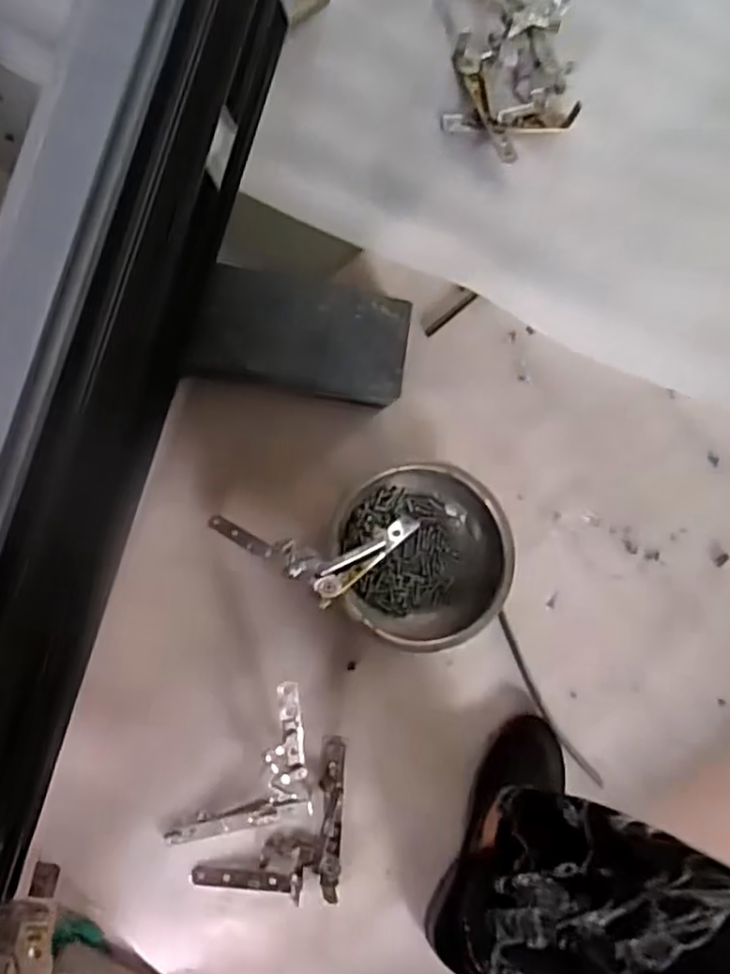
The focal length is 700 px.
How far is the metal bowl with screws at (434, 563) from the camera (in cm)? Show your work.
Edges: (423, 462), (423, 652)
True size ≈ 19.1 cm
Size in pixels = 652 − 462 = 190 px
Depth = focal length × true size ÷ size in pixels = 700 × 19.1 ÷ 190 = 70.4 cm
